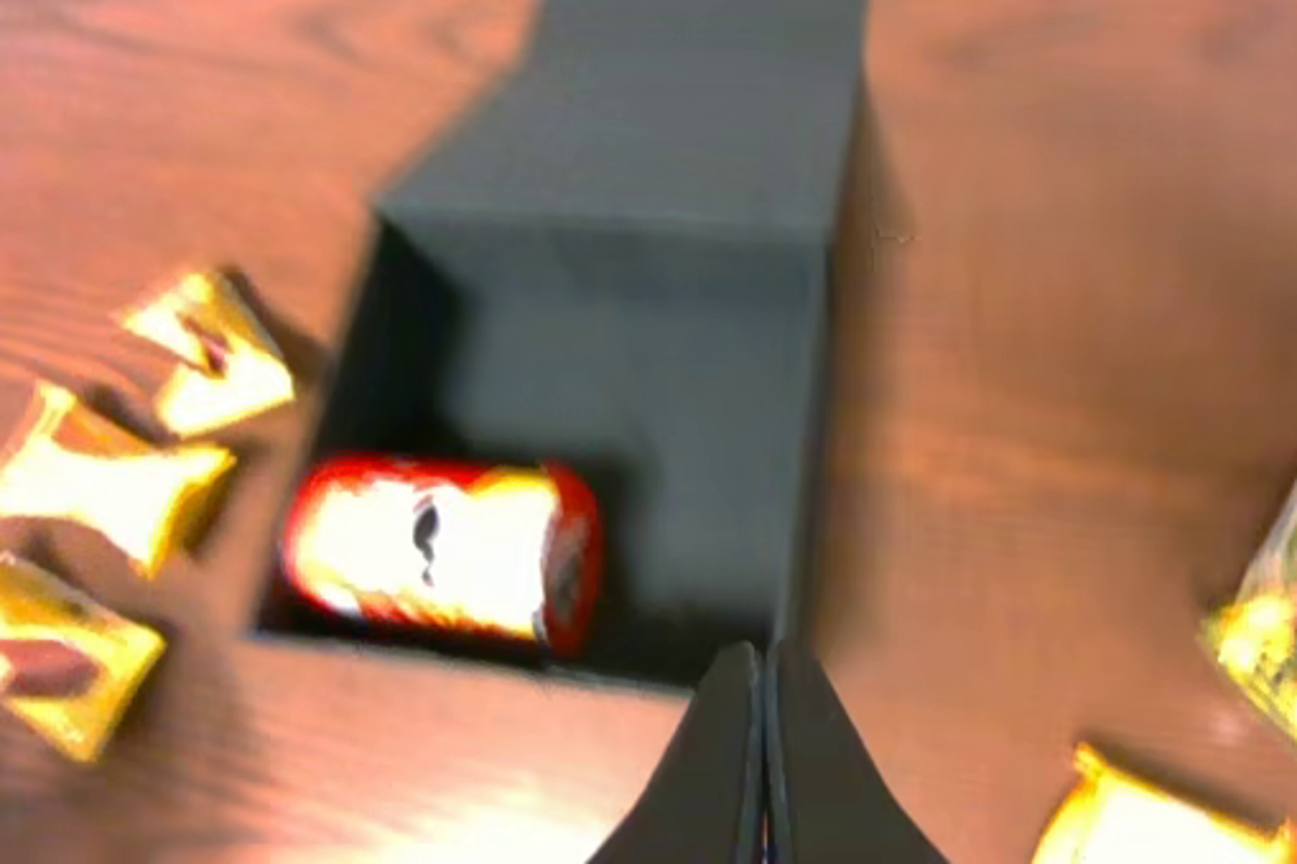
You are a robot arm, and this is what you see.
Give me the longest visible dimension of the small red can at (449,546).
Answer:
around 121 millimeters
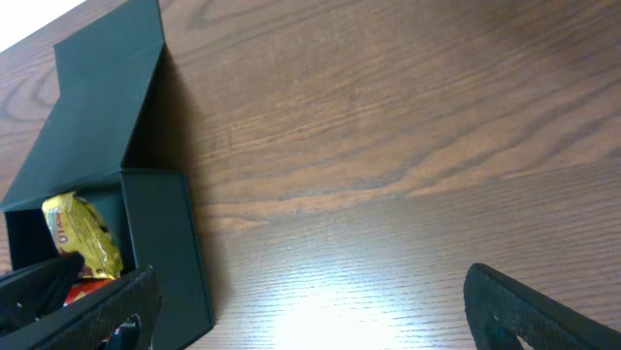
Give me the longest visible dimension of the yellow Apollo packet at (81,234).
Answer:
around 95 millimeters
